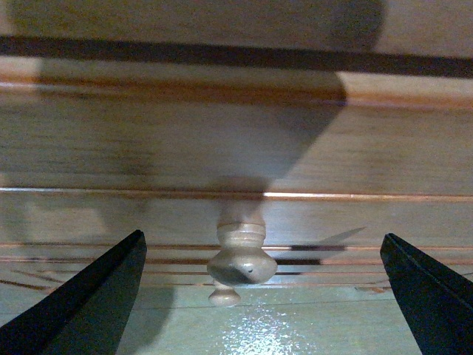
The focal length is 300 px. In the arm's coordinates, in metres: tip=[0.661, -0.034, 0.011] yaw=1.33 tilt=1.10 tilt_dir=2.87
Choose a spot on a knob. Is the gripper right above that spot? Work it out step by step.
Knob: at (242, 257)
Going straight down, the gripper lands at: (262, 243)
Offset right in the picture ≈ -0.007 m
Offset up in the picture ≈ -0.006 m
Picture right, in the arm's axes = (cos(yaw), sin(yaw)) = (cos(1.33), sin(1.33)) = (0.238, 0.971)
Picture up, in the arm's axes = (-sin(yaw), cos(yaw)) = (-0.971, 0.238)
Move = offset right × picture right + offset up × picture up = -0.007 × (0.238, 0.971) + (-0.006) × (-0.971, 0.238) = (0.004, -0.008) m
Goal = tip + move = (0.661, -0.034) + (0.004, -0.008) = (0.665, -0.042) m
Distance to move = √(0.004² + (-0.008)²) = 0.009 m
Lined up (within 0.02 m)? 0.009 < 0.02, so yes
